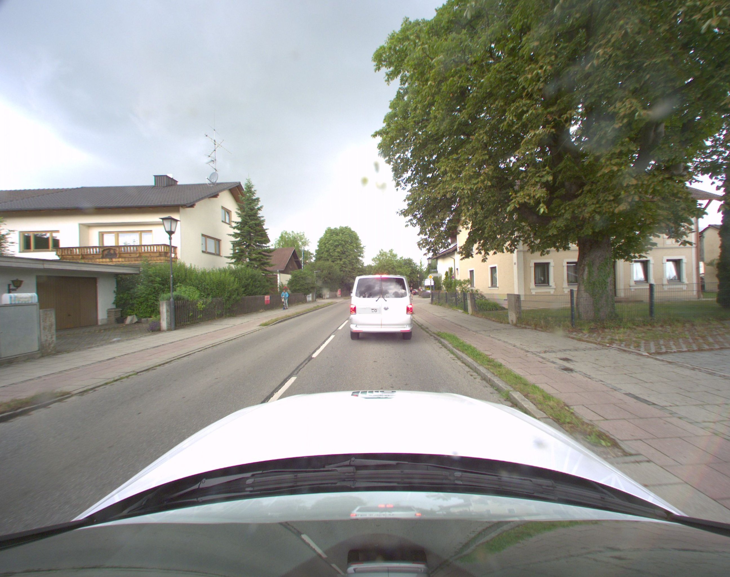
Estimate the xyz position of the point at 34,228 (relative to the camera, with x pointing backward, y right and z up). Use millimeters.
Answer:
(-17371, -21348, 3696)

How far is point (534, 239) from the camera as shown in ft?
27.7

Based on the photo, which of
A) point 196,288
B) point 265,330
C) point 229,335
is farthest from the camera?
point 196,288

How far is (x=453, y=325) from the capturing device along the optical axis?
10.8 meters

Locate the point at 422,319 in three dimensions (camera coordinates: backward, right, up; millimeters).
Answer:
(-13678, 2615, -1595)

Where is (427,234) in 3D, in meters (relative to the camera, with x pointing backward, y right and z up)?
(-9.67, 2.02, 1.84)

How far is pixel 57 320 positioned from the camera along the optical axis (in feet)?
6.69

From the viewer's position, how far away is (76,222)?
56.9ft

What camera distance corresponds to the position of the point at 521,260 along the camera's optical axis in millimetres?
15944

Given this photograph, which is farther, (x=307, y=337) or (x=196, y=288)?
(x=196, y=288)

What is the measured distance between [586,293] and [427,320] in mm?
6151

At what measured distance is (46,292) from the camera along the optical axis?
1.98 m

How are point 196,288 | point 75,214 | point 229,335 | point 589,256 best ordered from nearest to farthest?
point 589,256 → point 229,335 → point 196,288 → point 75,214

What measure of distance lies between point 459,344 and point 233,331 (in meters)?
8.14

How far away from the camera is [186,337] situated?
351 inches

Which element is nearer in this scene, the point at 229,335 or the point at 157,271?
the point at 229,335

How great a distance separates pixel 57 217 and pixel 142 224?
5064 mm

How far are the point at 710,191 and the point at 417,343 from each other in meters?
6.18

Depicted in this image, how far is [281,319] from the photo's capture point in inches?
530

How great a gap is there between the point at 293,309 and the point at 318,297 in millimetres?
21885

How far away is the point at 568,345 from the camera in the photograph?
20.0 ft

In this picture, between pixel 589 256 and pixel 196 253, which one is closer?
pixel 589 256

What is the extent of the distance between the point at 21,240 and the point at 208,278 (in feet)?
47.3
